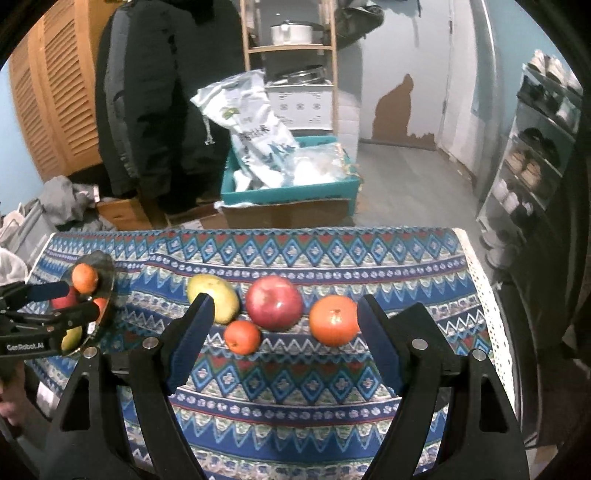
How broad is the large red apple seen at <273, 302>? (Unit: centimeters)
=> About 6.8 cm across.
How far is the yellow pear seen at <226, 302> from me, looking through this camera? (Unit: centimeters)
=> Its depth is about 27.5 cm.
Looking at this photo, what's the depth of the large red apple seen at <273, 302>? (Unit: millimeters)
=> 262 mm or so.
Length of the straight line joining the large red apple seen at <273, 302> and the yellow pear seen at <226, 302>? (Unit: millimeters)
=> The distance is about 62 mm.
